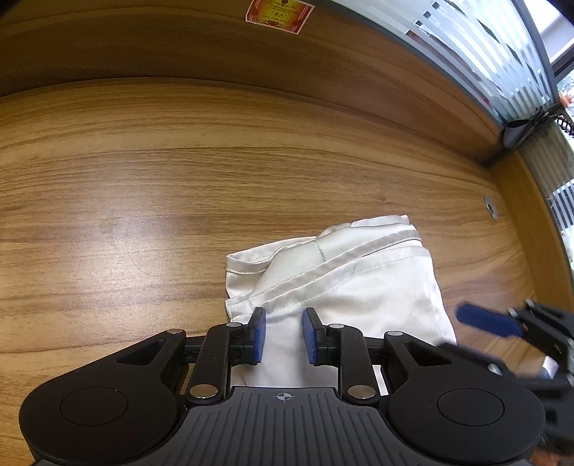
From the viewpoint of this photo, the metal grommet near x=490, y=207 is 48.3 cm away.
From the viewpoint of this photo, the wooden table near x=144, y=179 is 18.9 cm away.
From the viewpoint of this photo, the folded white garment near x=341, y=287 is 16.2 cm away.
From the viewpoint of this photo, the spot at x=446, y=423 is 4.3 cm away.
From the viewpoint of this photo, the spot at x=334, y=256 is 16.9 cm away.
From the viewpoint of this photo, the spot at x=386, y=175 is 32.7 cm away.
